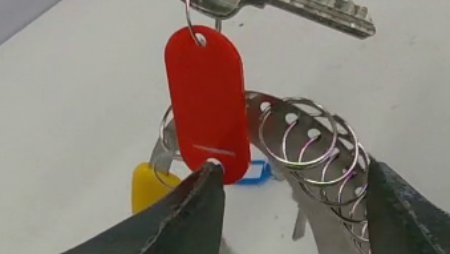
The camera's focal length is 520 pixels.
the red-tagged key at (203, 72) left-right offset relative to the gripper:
2.4cm left
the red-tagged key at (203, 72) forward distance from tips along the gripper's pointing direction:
1.0cm
